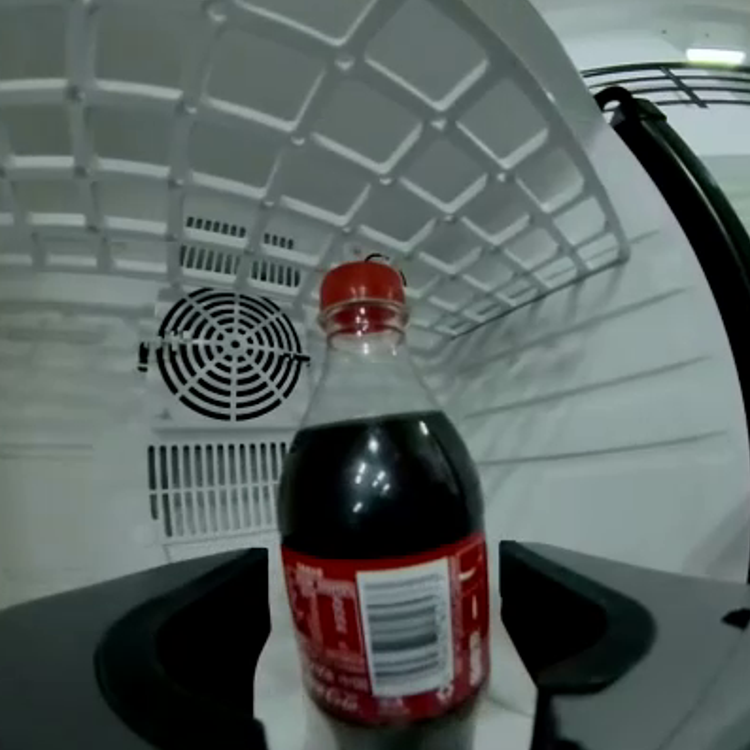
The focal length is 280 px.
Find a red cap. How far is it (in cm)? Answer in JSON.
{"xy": [361, 293], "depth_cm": 8.0}
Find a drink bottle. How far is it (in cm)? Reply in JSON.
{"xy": [386, 509], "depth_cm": 5.6}
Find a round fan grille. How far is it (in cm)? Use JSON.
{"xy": [229, 354], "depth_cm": 13.8}
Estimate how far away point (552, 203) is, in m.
0.10
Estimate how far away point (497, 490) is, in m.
0.21
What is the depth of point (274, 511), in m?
0.15
